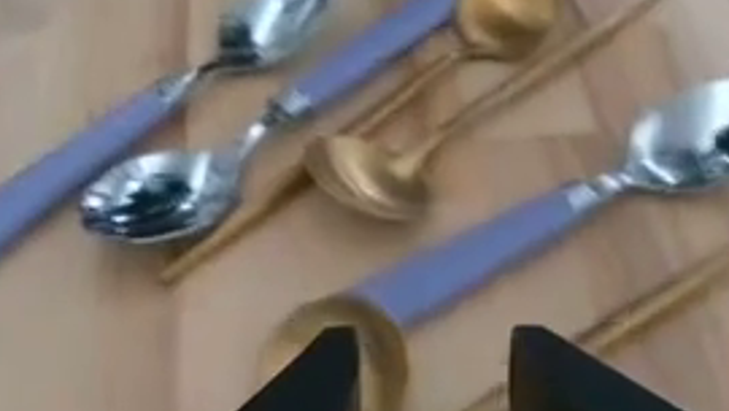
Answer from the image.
> Is the separation between pixel 349,139 and the camera under 21 inches? Yes or no?
yes
> Is pixel 133,328 or is pixel 511,12 the farther one from the camera?
pixel 511,12
> What is the distance between the camera and pixel 179,239, in inches? A rough figure will do.
10
> Along the viewing direction, how far away is pixel 290,315, in inches? A rough figure will do.
9
> Estimate the camera's range to pixel 554,150. Report lengths in inches. A rough figure will do.
11
> If I'm looking through this camera, how far away is pixel 95,17, in inches? A rough figure will do.
13
> I need the actual distance from pixel 554,150 to pixel 290,315, not the on-screen one. Report lengths in inches. A rough figure will do.
4
